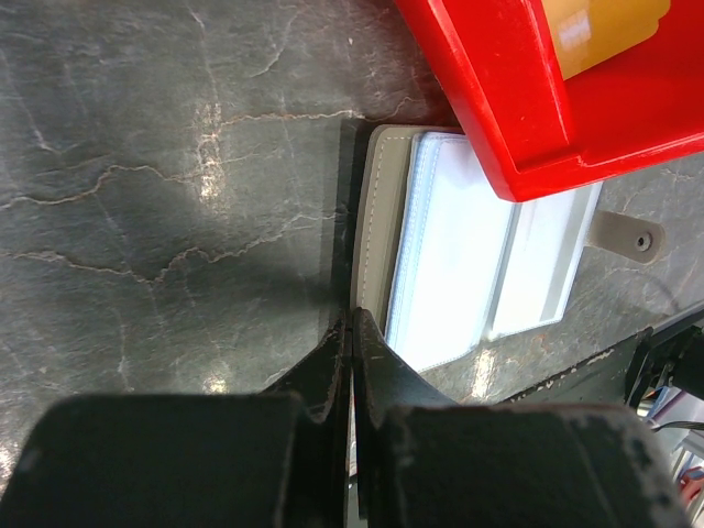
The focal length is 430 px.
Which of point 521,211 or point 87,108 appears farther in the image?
point 521,211

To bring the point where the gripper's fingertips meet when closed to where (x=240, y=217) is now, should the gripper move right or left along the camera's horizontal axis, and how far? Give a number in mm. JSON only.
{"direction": "left", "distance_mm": 32}

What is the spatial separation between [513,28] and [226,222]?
3.51 inches

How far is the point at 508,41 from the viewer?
0.10m

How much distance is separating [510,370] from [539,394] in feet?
0.18

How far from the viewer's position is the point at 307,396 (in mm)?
79

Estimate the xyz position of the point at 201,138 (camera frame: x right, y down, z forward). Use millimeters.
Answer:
(-40, -33, 110)

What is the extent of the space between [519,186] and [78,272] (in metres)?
0.13

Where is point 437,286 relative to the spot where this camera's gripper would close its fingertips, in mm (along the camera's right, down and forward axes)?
(34, -11, 26)

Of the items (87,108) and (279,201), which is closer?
(87,108)

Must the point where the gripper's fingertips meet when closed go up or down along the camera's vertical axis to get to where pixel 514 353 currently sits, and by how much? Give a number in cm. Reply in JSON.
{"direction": "down", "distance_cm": 3.2}

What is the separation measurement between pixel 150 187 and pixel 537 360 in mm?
250

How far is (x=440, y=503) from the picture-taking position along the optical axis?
0.03 m

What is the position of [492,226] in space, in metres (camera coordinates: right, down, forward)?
(0.056, -0.017, 0.181)

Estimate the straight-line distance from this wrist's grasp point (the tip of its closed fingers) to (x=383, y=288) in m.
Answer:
0.02

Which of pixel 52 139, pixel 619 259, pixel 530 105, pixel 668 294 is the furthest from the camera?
pixel 668 294

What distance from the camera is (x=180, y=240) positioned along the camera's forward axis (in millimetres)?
116

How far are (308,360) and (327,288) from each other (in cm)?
5.4

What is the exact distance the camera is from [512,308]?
8.66 inches

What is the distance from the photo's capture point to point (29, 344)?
0.340ft

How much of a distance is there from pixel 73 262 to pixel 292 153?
0.06 m

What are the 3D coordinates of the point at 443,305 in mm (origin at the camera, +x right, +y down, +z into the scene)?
(36, 17, 182)

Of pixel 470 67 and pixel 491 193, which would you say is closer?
pixel 470 67

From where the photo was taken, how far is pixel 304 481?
44mm

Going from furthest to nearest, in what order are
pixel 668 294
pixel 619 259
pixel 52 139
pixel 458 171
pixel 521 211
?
pixel 668 294
pixel 619 259
pixel 521 211
pixel 458 171
pixel 52 139

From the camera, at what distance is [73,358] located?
4.35 inches

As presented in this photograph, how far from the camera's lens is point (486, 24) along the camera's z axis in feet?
0.33
